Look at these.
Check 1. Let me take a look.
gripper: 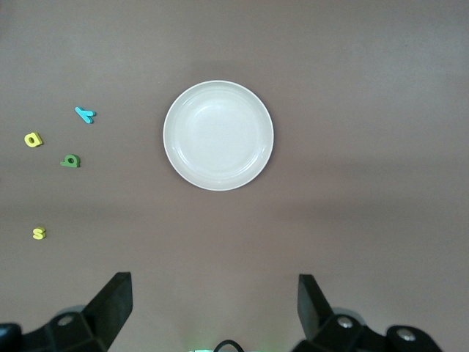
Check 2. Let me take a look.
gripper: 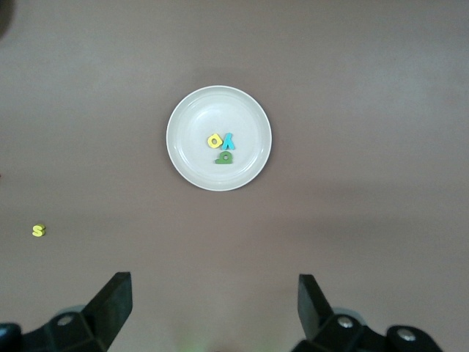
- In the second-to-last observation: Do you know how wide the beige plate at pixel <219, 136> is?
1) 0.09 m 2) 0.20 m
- 2) 0.20 m
